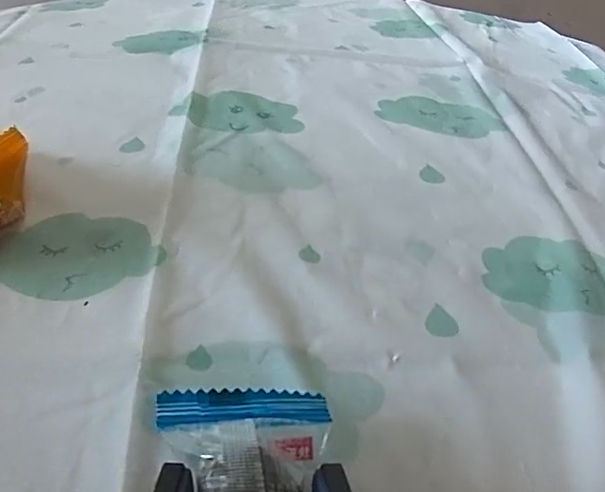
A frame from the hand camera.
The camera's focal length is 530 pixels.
Question: Pick the farther one: pixel (140, 349) or pixel (269, 280). Answer in JSON.
Answer: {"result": "pixel (269, 280)"}

Question: i need the depth for pixel (315, 441)
[meters] Answer in JSON.
Answer: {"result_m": 0.119}

Question: Pixel (87, 42) or pixel (224, 243): which one is nearer the camera? Answer in JSON.
Answer: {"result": "pixel (224, 243)"}

Question: Give an estimate of the distance between pixel (593, 311) and pixel (224, 243). [meters] Answer in JSON.
Answer: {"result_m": 0.139}

Question: Let me know the depth of pixel (593, 311). [meters] Answer in JSON.
Answer: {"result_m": 0.179}

Question: Along the viewing direction, how far away is pixel (37, 223)? [meters] Answer in JSON.
Answer: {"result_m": 0.189}

Question: What's the spatial distance between pixel (37, 223) and pixel (87, 42)? [meters] Answer in JSON.
Answer: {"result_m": 0.207}

